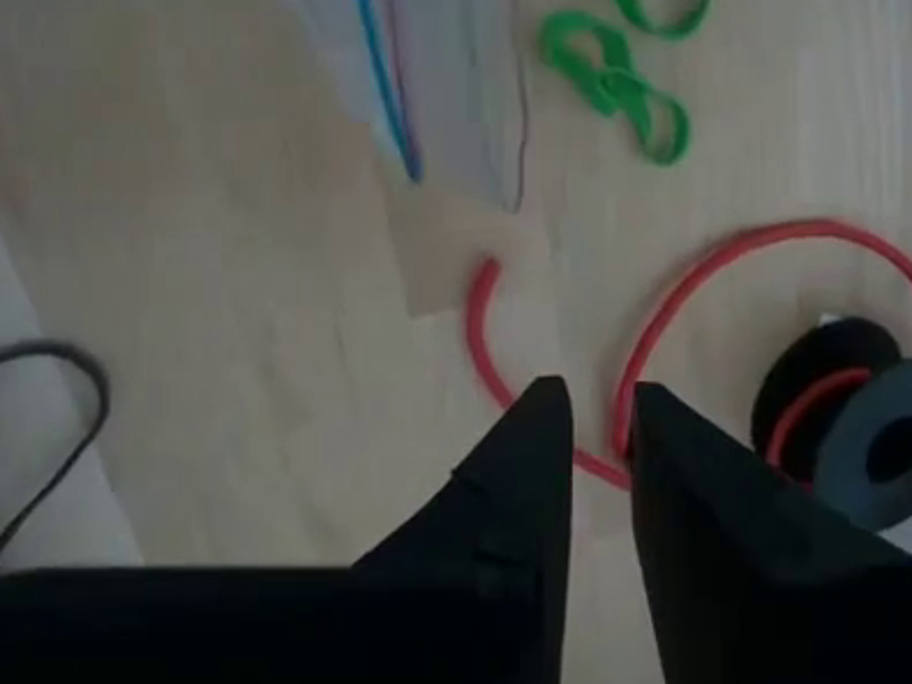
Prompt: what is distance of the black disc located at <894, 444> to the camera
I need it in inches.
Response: It's about 9.9 inches away.

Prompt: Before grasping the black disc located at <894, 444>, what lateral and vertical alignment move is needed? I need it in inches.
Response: I'd say 4.5 inches right and 3.3 inches down.

